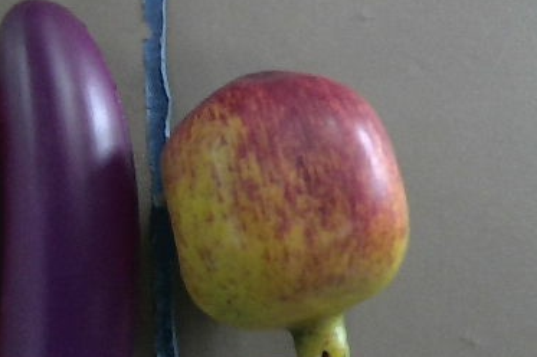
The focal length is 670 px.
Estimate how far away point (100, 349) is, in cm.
19.3
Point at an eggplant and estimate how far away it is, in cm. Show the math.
Pixel: (62, 134)
Edge pixels: (1, 232), (138, 234)
Apparent size = √((138 - 1)² + (234 - 232)²) = 137 px
Real size ≈ 4.1 cm
Depth = focal length · real size / apparent size = 670 · 4.1 / 137 = 20.1 cm
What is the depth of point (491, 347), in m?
0.241
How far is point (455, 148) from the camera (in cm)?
25.4
